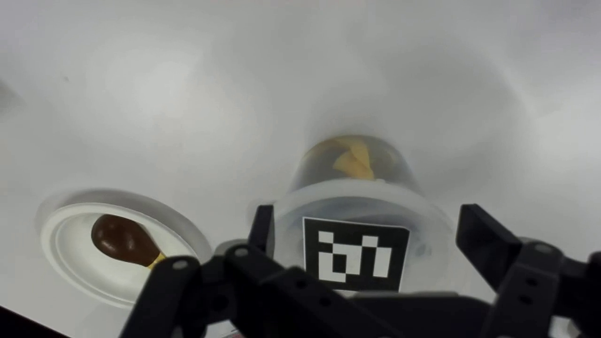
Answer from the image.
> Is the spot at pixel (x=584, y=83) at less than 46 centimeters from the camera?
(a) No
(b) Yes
b
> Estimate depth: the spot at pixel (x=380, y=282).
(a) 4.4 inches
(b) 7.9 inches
b
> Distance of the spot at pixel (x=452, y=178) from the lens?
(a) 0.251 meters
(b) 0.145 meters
a
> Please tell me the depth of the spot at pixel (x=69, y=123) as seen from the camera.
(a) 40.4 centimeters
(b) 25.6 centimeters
b
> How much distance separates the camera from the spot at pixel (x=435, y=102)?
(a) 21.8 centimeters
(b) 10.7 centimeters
a
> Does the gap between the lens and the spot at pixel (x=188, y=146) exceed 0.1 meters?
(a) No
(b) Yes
b
